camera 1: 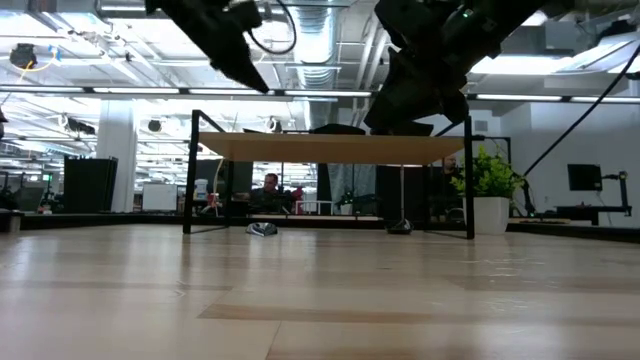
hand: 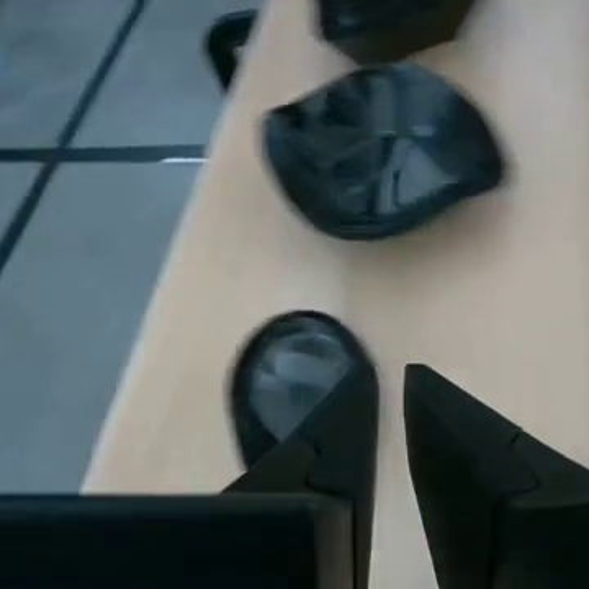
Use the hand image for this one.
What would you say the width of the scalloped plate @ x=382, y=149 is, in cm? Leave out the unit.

8.4

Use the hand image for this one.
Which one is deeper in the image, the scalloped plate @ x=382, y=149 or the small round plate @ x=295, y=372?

scalloped plate

